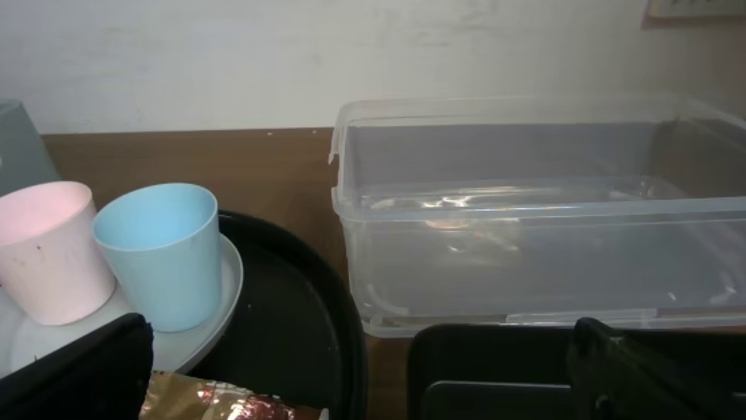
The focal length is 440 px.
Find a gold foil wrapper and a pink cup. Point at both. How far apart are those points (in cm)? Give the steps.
Gold foil wrapper: pixel (187, 399), depth ~ 23.9 cm
Pink cup: pixel (55, 252), depth ~ 27.5 cm
Difference across the image ~ 12.3 cm
Depth difference = 27.5 - 23.9 = 3.6 cm
Straight-line distance = sqrt(difference across the image**2 + depth difference**2) = sqrt(12.3**2 + 3.6**2) = 12.8 cm
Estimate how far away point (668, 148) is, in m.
0.423
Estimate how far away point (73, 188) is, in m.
0.316
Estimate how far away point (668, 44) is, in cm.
56.7
